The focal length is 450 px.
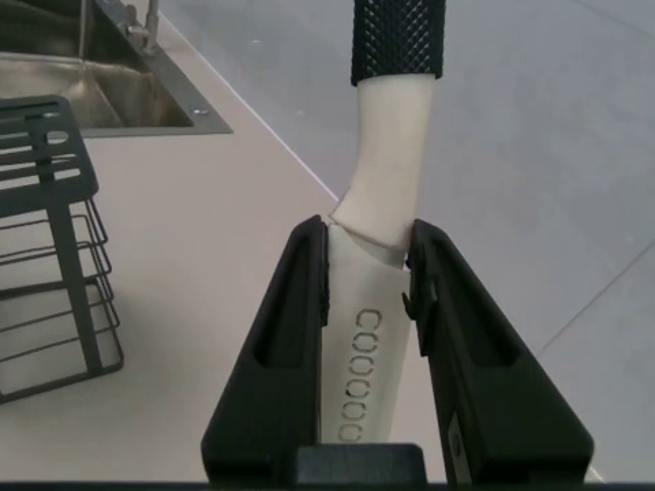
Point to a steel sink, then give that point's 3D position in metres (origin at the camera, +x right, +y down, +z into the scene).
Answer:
[41, 82], at (-0.588, -0.336, 0.929)

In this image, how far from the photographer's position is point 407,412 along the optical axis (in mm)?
459

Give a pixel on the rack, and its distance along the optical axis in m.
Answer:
[0,259], 0.469 m

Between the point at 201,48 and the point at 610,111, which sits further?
the point at 201,48

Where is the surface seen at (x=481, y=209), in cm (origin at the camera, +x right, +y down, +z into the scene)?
(18.2, -4.3, 52.6)

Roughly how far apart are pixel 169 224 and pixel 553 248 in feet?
1.463

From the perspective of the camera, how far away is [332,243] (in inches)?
4.56

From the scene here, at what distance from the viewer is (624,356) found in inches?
16.99

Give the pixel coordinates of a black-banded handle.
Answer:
(396, 41)

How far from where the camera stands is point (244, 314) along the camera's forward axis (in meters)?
0.496

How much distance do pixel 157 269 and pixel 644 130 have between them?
50.0 cm

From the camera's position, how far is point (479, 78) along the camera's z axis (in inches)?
19.28

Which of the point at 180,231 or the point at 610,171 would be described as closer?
the point at 610,171

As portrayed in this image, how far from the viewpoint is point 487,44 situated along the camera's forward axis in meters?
0.472

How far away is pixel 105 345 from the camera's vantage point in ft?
1.400

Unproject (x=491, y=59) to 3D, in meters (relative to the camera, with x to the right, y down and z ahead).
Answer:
(0.177, -0.200, 0.473)

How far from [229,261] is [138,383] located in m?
0.179

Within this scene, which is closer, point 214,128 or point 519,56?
point 519,56

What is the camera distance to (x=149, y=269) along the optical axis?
0.505 m

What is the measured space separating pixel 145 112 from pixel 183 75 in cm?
10.1
